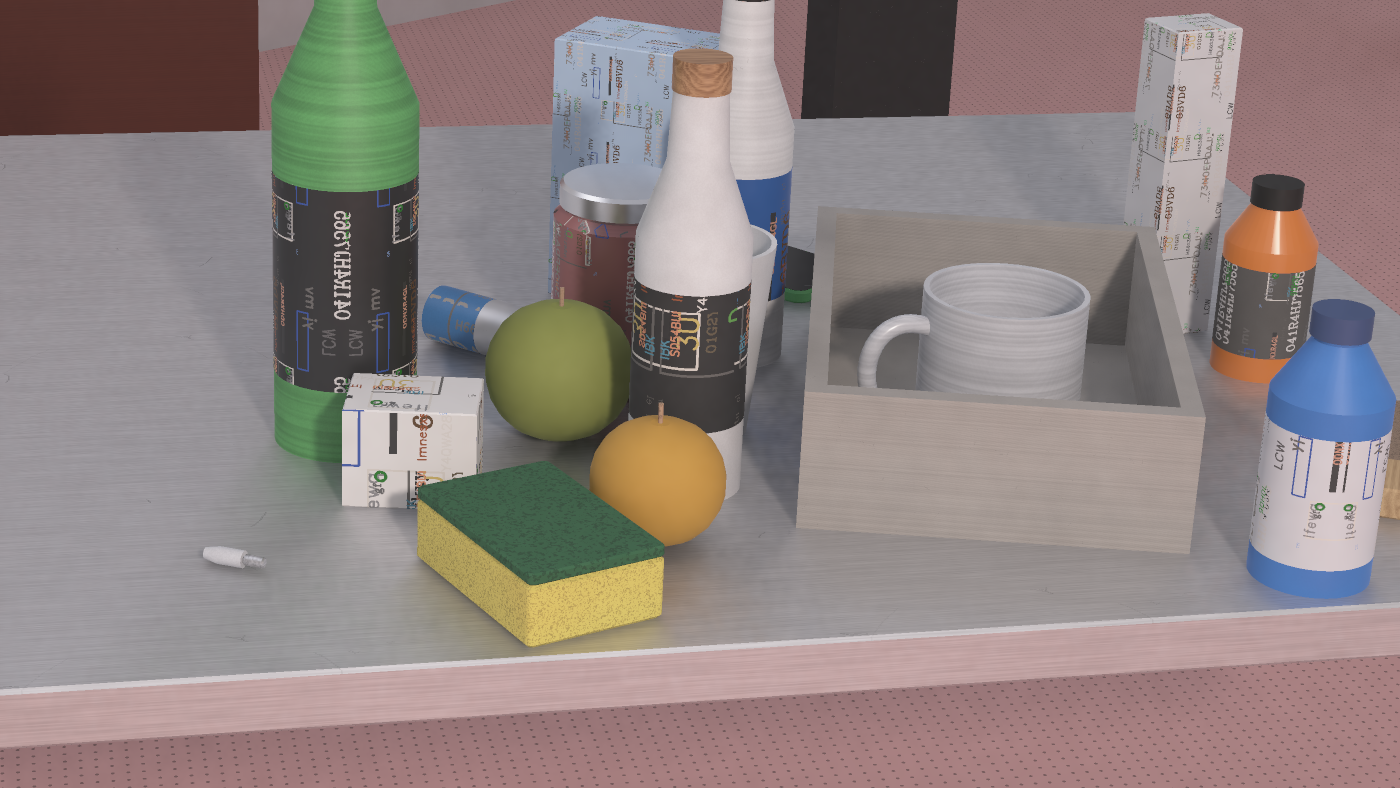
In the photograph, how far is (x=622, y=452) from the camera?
1.423 metres

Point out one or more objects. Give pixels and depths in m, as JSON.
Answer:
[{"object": "sponge", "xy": [540, 552], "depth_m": 1.348}, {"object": "battery", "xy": [464, 318], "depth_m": 1.670}]

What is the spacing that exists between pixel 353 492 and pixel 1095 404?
1.239 feet

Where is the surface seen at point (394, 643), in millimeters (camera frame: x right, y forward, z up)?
(-141, 1339, -115)

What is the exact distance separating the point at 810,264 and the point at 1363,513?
1.665 ft

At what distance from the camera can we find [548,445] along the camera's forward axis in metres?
1.564

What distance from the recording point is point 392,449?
146.6 centimetres

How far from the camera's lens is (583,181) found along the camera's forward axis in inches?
63.28

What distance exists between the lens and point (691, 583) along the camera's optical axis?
4.637 feet

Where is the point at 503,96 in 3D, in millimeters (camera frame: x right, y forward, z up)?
(-295, 4351, 446)

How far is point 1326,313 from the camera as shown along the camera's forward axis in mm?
1400

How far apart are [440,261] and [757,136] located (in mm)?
287

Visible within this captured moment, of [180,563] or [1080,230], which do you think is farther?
[1080,230]

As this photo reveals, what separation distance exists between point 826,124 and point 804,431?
0.729 metres

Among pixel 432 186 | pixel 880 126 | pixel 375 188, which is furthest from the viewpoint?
pixel 880 126

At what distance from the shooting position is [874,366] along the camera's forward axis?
1.538 metres

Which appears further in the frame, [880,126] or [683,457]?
[880,126]

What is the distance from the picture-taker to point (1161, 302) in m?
1.599
